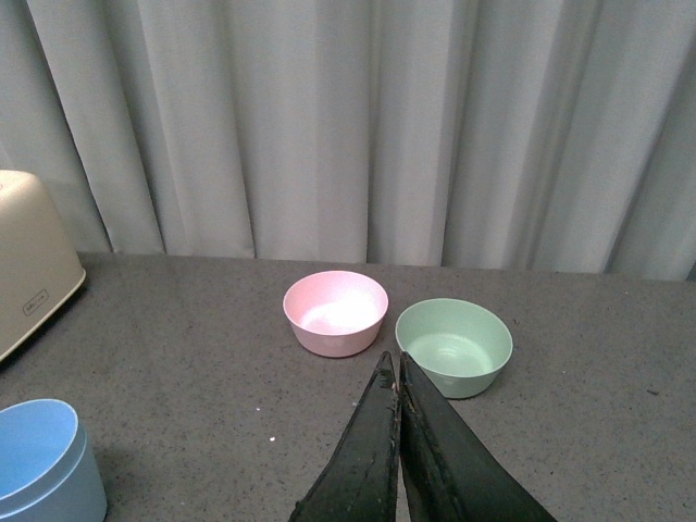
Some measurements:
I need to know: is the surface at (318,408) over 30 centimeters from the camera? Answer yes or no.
yes
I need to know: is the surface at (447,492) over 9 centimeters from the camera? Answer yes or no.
no
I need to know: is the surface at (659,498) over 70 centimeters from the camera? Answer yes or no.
no
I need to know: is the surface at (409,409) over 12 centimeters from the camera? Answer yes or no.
no
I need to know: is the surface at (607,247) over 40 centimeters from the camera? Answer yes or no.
yes
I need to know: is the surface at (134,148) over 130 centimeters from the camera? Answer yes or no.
no
